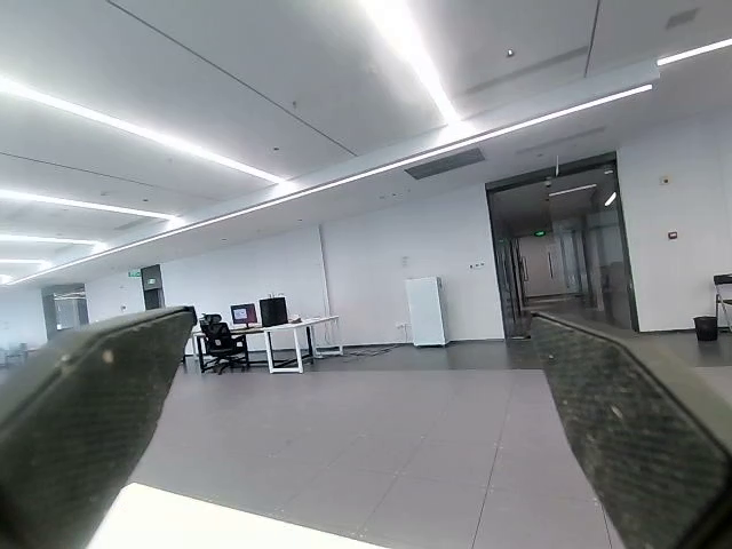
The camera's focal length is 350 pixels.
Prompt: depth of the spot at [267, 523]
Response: ~19.5 in

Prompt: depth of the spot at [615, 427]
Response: ~2.5 in

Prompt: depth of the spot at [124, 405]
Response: ~2.6 in

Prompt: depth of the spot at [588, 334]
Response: ~2.8 in

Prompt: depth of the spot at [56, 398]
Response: ~2.1 in

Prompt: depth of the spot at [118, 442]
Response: ~2.6 in

